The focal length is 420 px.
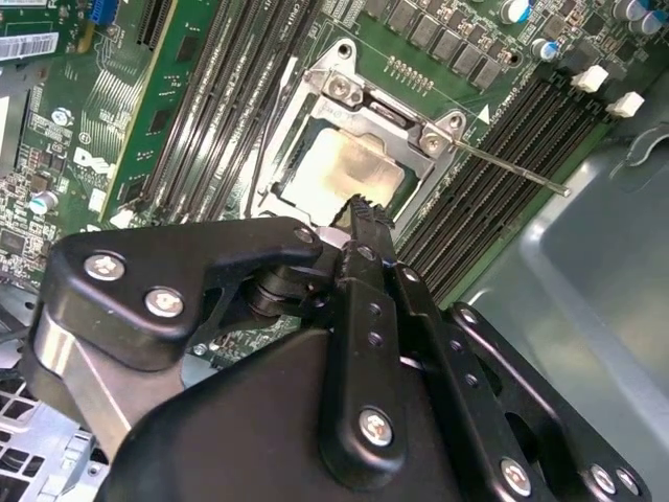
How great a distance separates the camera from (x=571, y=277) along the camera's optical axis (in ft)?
0.566

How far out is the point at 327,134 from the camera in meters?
0.176

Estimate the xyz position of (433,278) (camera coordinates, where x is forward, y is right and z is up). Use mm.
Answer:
(220, 53, -16)

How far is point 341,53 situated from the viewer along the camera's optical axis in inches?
6.55

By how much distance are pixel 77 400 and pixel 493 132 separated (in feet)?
0.581

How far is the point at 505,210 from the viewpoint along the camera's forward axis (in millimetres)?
200

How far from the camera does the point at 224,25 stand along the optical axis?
158 millimetres

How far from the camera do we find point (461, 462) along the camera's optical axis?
6.9 cm

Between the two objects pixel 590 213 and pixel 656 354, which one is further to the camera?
pixel 590 213

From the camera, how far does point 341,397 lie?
0.065m

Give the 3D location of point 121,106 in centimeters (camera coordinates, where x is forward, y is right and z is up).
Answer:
(17.5, -9.0, 6.1)

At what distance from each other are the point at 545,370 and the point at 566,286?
3.7 centimetres

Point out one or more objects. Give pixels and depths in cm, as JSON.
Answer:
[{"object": "silvery cpu cover", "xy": [389, 108], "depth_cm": 17.3}, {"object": "thin locking lever", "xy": [512, 168], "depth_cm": 18.9}]

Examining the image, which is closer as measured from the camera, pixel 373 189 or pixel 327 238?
pixel 327 238

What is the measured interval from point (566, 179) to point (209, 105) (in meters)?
0.165

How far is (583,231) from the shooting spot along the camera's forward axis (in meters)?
0.179

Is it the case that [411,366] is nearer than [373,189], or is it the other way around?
[411,366]
